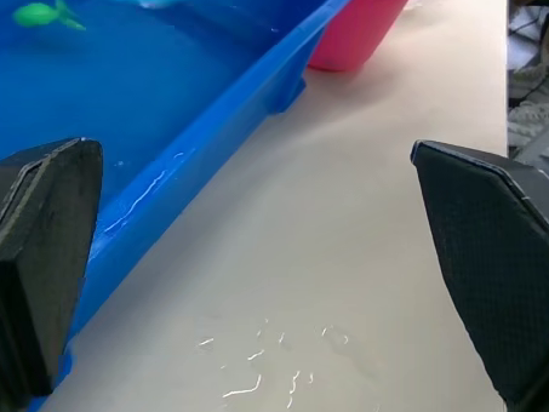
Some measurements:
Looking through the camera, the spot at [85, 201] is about 8.3 centimetres away.
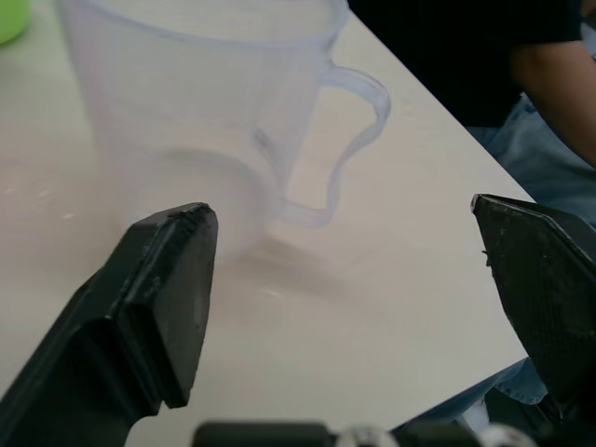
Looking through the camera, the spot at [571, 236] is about 6.7 centimetres away.
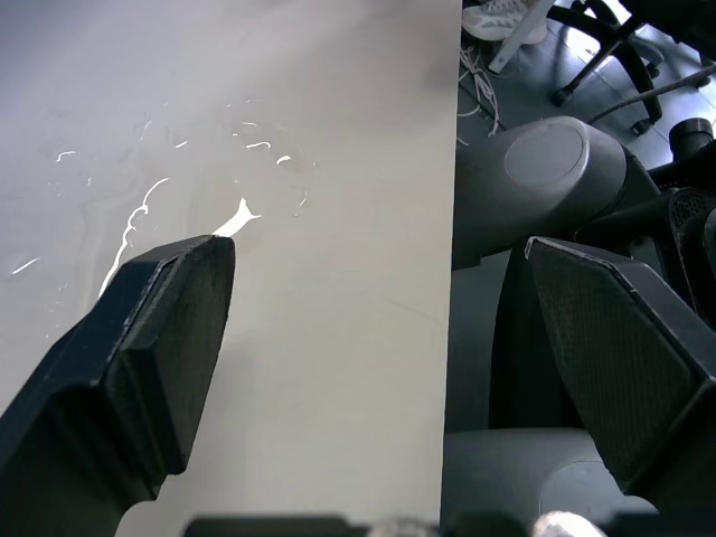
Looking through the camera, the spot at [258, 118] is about 17.7 centimetres away.
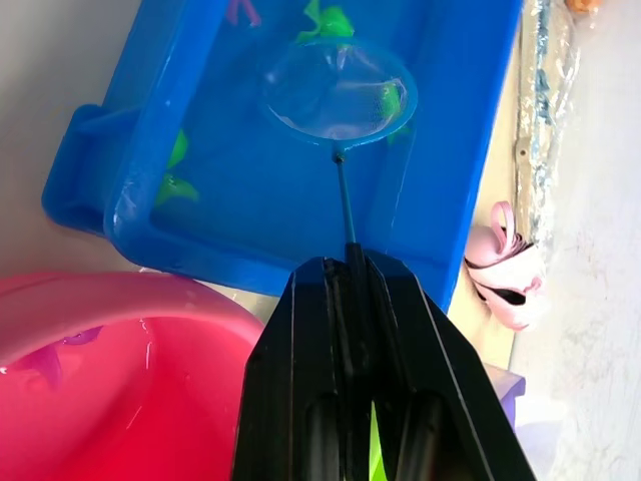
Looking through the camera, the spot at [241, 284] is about 13.0 centimetres away.
